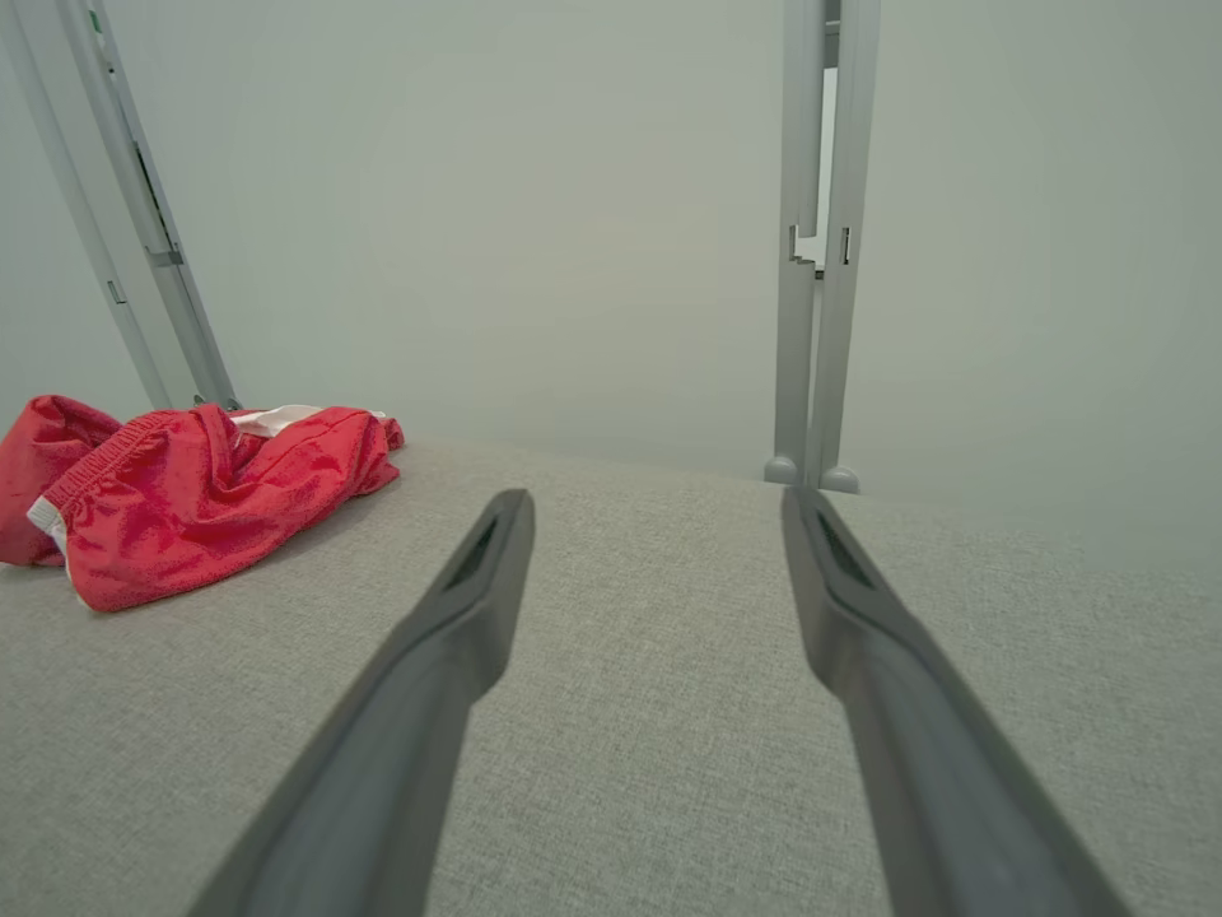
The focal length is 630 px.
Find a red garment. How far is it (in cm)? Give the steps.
Location: (56, 431)
Edge pixels: (1, 561), (69, 399)
Apparent span = sqrt((69 - 1)^2 + (561 - 399)^2) = 176 px
Physical span: about 10.8 cm
Depth = focal length * physical span / apparent span = 630 * 10.8 / 176 = 38.7 cm
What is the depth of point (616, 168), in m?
0.684
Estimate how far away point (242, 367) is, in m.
1.080
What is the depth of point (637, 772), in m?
0.236
